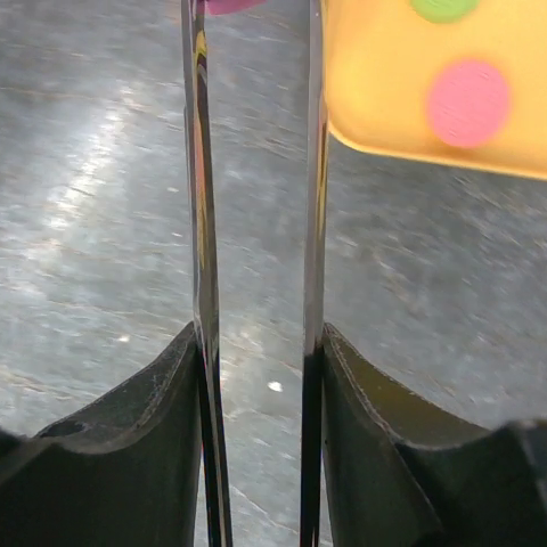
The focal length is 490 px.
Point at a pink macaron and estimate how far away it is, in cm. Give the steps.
Pixel: (470, 97)
Endpoints: (437, 135), (500, 72)
Apparent size = sqrt((500 - 437)**2 + (135 - 72)**2) = 89 px
Real size ~ 4.5 cm
Distance = focal length * real size / apparent size = 490 * 4.5 / 89 = 24.8 cm
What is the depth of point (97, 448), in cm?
5.7
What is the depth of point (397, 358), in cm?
30.7
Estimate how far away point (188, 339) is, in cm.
12.8
